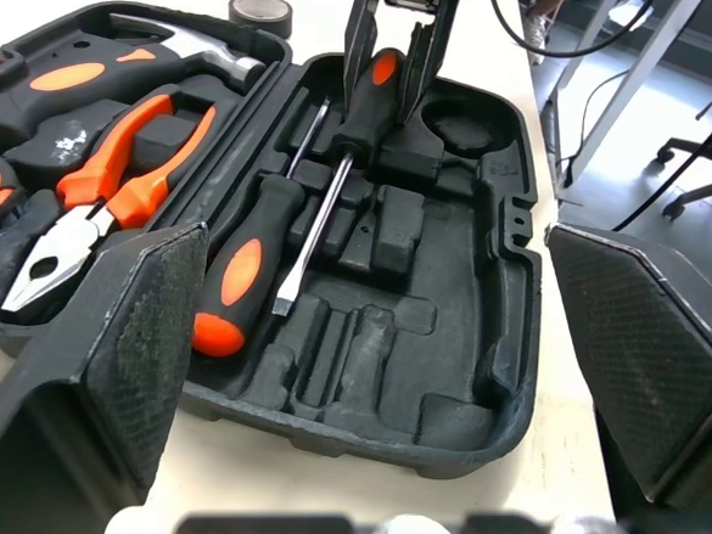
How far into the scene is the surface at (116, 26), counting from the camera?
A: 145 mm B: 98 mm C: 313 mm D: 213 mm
C: 313 mm
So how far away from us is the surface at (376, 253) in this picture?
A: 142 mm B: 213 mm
B: 213 mm
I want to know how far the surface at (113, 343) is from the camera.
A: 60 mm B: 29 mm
A: 60 mm
